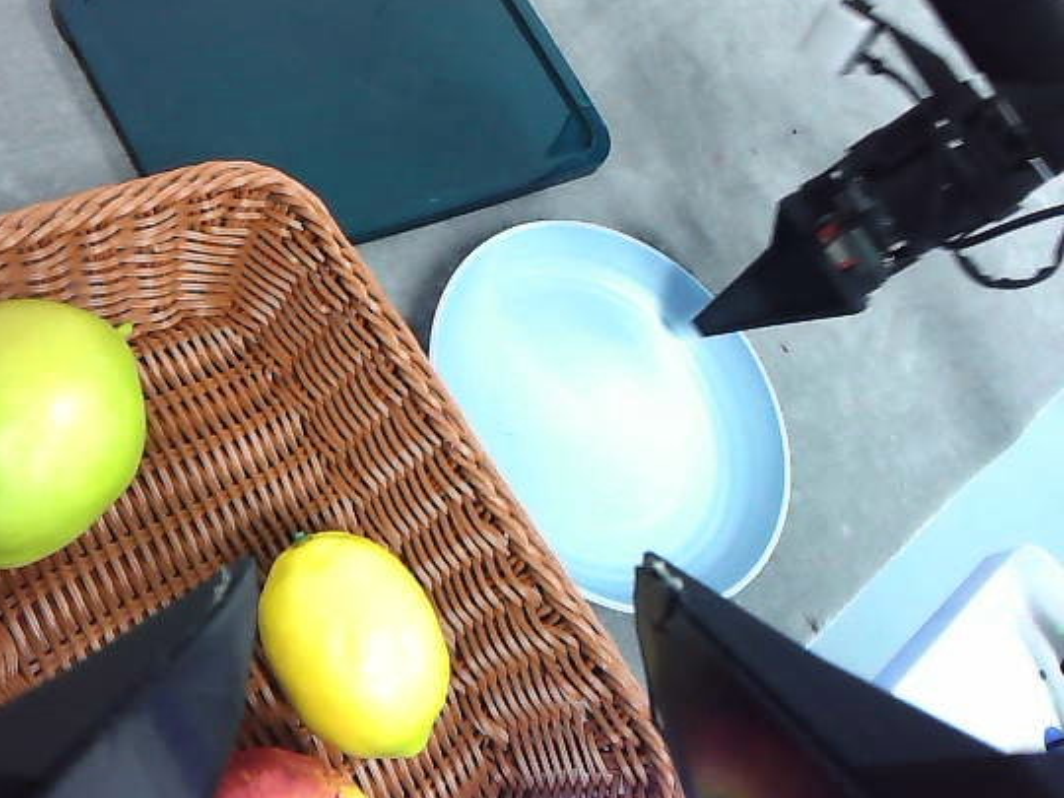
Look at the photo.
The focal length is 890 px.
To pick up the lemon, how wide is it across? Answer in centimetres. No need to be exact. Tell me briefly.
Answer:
Best guess: 5 cm.
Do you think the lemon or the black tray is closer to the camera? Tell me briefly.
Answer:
The lemon, I think.
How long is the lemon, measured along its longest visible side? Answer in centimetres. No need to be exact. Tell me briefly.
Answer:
About 8 cm, I think.
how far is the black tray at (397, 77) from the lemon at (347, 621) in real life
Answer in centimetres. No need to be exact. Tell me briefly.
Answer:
Roughly 31 cm in a straight line.
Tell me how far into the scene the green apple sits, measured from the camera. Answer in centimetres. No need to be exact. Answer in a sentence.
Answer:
It's roughly 25 cm from the lens.
